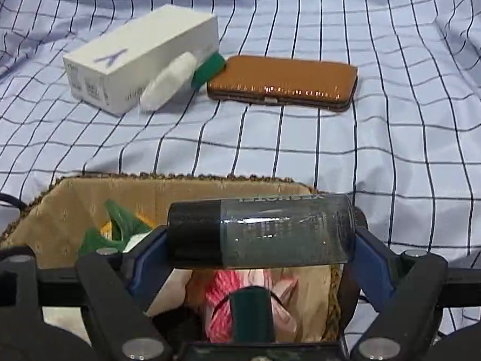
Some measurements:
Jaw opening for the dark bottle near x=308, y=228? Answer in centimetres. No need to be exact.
Approx. 2 centimetres.
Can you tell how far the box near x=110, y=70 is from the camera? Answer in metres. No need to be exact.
Approx. 0.39 metres.
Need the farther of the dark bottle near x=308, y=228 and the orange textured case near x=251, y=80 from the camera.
The orange textured case.
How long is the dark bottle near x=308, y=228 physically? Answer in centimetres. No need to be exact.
Approx. 6 centimetres.
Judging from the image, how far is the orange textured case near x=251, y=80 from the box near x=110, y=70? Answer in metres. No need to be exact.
Approx. 0.15 metres.
